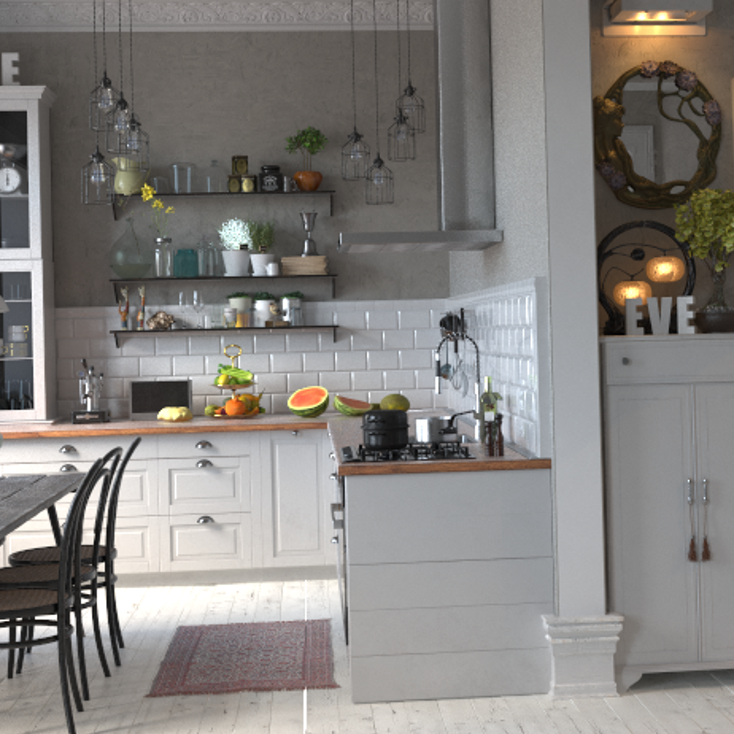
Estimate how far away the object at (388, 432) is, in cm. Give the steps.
Endpoints: (361, 428), (408, 428)
Real size ≈ 17.8 cm
Size in pixels = 408 − 361 = 47 px
Focal length ≈ 1410 px
Distance from the camera = focal length × real size ÷ size in pixels = 1410 × 17.8 ÷ 47 = 534.0 cm
